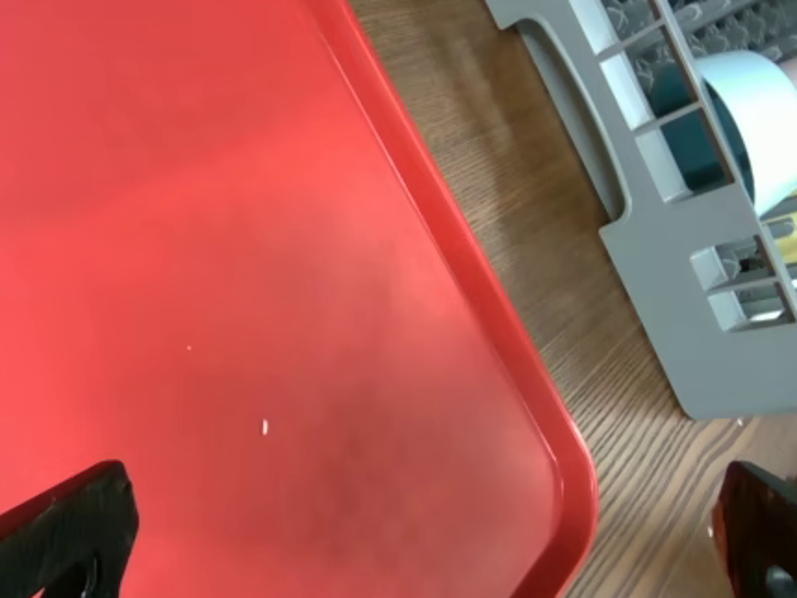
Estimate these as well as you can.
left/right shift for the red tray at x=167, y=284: left: 10.7 centimetres
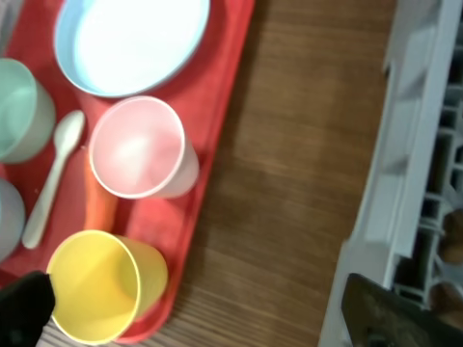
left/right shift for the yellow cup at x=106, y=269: left: 7.9 centimetres
